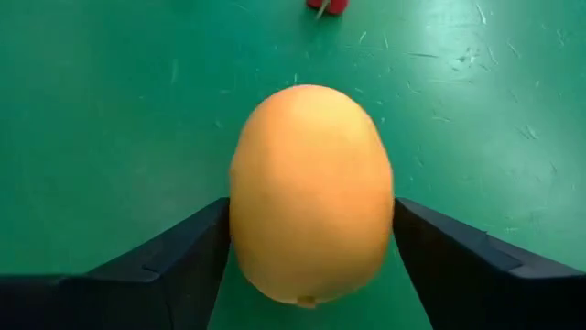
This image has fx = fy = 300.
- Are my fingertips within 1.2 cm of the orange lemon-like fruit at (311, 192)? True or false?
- False
